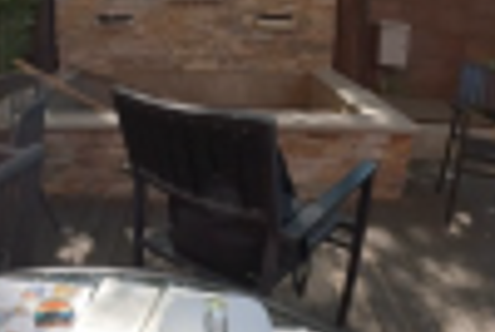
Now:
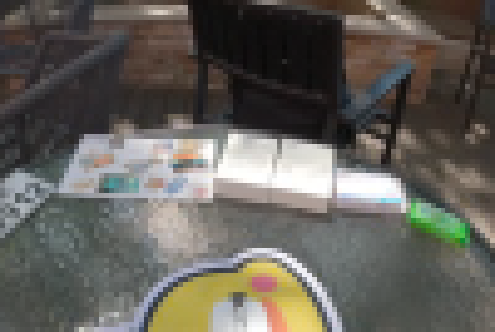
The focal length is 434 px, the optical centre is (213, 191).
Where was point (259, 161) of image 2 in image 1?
[127, 319]
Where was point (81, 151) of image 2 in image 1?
out of view
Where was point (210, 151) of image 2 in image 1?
[82, 300]
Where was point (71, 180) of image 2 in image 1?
out of view
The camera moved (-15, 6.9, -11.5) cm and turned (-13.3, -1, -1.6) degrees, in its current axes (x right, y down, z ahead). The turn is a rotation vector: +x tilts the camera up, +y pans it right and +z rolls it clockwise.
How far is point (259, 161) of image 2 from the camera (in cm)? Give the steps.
In image 1: (127, 319)
Lens distortion: too large to triangulate
Estimated depth ≈ 58.6 cm
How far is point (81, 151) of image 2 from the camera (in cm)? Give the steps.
In image 1: out of view, so can't triangulate
Estimated depth ≈ 64.1 cm
